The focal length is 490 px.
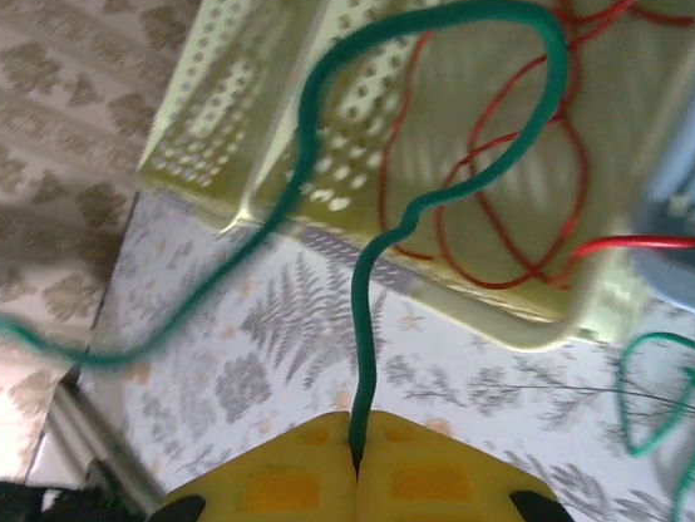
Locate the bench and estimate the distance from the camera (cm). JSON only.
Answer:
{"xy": [272, 353], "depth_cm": 37.6}

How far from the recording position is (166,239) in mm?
565

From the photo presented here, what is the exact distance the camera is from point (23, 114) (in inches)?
24.92

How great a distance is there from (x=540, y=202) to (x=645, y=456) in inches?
4.81

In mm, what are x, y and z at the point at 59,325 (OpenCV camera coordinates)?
(-412, 92, 698)

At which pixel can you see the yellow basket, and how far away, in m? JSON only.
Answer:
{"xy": [235, 90], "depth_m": 0.478}

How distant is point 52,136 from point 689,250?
0.741 meters

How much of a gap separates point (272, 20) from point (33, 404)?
614 mm

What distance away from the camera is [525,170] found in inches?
10.22

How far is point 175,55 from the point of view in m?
0.750

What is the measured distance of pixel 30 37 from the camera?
2.052ft

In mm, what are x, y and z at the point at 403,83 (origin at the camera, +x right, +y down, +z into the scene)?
(38, -122, 334)

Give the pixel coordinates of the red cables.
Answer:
(647, 241)

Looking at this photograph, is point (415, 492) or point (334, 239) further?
point (334, 239)

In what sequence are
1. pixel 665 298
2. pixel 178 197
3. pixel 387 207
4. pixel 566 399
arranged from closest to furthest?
1. pixel 665 298
2. pixel 566 399
3. pixel 387 207
4. pixel 178 197

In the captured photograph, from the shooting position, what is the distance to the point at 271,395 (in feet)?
1.197

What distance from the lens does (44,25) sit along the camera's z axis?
0.633 m

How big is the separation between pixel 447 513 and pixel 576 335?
0.385 feet

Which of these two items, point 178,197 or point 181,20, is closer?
point 178,197

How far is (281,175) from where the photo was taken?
301 millimetres
